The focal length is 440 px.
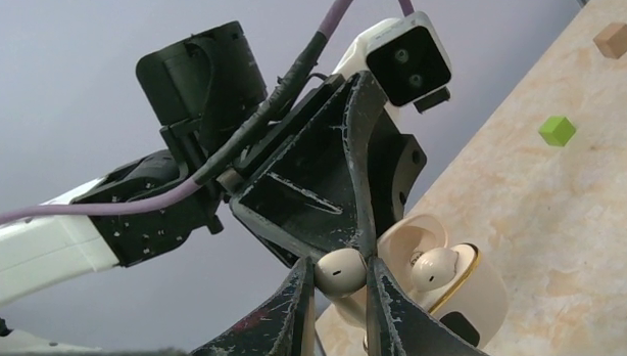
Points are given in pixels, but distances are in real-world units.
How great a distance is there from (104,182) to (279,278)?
1.407ft

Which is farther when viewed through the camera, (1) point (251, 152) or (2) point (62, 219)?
(2) point (62, 219)

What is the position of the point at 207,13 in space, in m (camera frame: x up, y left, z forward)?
(0.224, 0.143, 0.637)

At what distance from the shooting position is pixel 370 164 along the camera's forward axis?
0.244 meters

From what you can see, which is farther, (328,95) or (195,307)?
(195,307)

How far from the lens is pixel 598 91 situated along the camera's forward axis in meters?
0.508

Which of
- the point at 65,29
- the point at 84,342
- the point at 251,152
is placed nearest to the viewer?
the point at 251,152

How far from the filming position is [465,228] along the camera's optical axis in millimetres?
533

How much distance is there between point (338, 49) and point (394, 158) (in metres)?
0.470

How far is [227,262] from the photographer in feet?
2.297

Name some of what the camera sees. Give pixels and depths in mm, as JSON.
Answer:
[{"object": "green cube", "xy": [557, 129], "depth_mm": 488}, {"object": "case", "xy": [475, 300], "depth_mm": 144}]

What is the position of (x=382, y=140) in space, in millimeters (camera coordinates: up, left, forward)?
(21, -39, 247)

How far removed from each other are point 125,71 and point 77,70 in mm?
58

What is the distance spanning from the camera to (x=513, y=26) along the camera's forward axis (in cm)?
72.4

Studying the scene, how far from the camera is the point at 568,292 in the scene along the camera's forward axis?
0.355 metres

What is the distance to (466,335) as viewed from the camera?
5.68 inches

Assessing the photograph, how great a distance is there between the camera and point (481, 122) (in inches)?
29.03

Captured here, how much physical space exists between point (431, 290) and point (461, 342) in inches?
2.85
